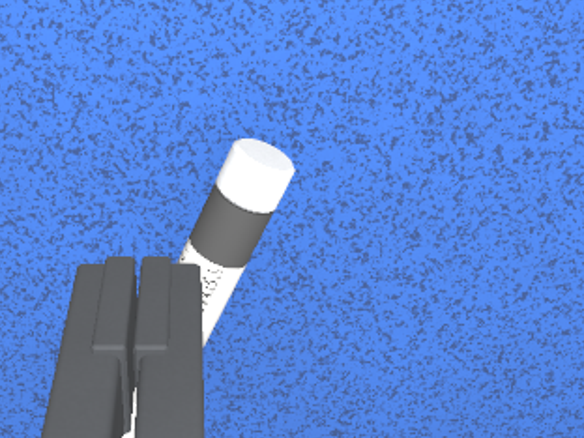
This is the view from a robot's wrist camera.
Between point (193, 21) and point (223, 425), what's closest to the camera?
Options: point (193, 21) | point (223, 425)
point (193, 21)

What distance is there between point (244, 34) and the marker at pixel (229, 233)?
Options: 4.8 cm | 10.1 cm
4.8 cm

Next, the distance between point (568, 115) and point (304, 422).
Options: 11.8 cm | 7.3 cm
11.8 cm

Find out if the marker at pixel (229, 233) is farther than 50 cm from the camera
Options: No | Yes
No

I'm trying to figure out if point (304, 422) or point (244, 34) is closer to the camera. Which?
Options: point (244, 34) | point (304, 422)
point (244, 34)

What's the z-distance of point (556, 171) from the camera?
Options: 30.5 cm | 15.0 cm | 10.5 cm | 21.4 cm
21.4 cm

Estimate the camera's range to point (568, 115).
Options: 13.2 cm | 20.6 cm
20.6 cm

